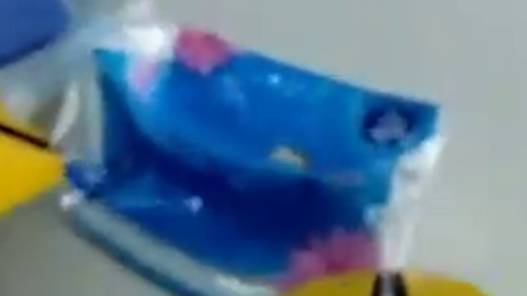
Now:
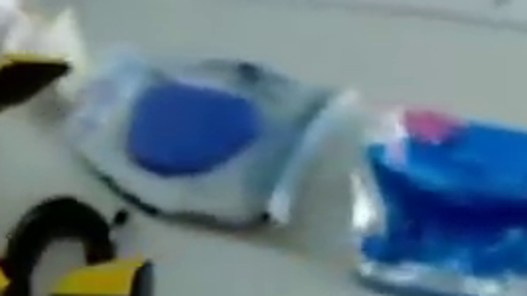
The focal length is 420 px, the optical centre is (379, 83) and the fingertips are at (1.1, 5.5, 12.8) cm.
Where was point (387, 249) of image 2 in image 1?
[99, 184]
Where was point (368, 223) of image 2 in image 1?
[87, 146]
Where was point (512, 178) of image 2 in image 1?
[275, 134]
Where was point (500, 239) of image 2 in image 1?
[237, 215]
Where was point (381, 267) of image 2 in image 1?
[86, 204]
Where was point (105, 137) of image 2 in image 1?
out of view
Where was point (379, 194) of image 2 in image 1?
[100, 112]
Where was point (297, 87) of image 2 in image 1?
out of view
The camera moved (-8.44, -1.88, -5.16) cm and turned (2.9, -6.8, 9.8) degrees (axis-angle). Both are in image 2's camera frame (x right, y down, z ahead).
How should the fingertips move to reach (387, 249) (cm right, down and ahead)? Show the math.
In image 1: (99, 184)
Lens distortion: too large to triangulate
Estimated depth ~ 19.1 cm
Right of the camera ~ 0.4 cm
Down from the camera ~ 8.0 cm
Offset = (right, down, depth) - fingertips = (0.4, 8.0, 19.1) - (1.1, 5.5, 12.8) = (-0.7, 2.5, 6.3) cm
If I closed now, would that point be between the fingertips? no
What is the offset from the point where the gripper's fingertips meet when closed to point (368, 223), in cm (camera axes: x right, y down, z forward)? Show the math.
In image 1: (87, 146)
Lens distortion: too large to triangulate
Estimated depth ~ 18.9 cm
Right of the camera ~ -0.5 cm
Down from the camera ~ 6.6 cm
Offset = (right, down, depth) - fingertips = (-0.5, 6.6, 18.9) - (1.1, 5.5, 12.8) = (-1.6, 1.1, 6.1) cm
If I closed now, would that point be between the fingertips? no
